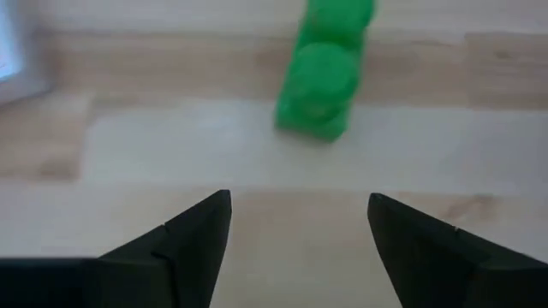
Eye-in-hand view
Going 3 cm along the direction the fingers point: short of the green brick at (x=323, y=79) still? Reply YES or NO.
NO
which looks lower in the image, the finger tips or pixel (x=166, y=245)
pixel (x=166, y=245)
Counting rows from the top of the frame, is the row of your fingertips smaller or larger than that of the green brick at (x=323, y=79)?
larger
